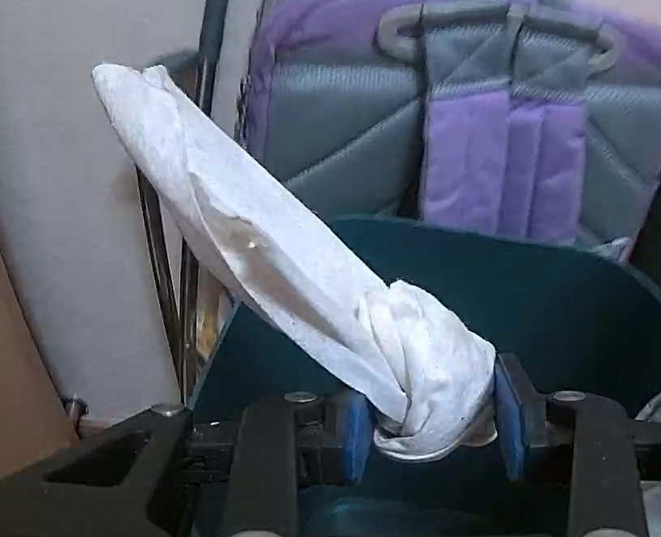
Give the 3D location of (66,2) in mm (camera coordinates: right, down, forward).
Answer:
(-255, -237, 487)

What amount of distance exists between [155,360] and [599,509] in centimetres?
78.2

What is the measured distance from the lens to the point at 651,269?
538 mm

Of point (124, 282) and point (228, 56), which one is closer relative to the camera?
point (228, 56)

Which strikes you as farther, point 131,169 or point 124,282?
point 124,282

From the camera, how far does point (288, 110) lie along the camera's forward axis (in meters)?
0.350

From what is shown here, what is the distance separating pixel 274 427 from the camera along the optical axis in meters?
0.097

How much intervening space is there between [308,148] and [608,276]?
0.193 metres

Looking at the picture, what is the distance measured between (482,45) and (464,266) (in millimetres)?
127

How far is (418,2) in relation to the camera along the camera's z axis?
305 millimetres

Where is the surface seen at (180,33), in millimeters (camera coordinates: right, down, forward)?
(-143, -209, 513)

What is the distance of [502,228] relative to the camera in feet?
1.247

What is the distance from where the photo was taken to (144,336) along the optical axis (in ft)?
2.503

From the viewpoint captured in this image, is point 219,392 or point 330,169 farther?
point 330,169

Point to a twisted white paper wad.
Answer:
(296, 251)

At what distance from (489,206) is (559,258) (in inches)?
2.24

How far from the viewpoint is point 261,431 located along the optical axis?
3.77 inches

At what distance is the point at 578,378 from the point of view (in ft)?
1.160

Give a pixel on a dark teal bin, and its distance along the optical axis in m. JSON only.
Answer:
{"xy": [522, 299], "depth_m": 0.350}
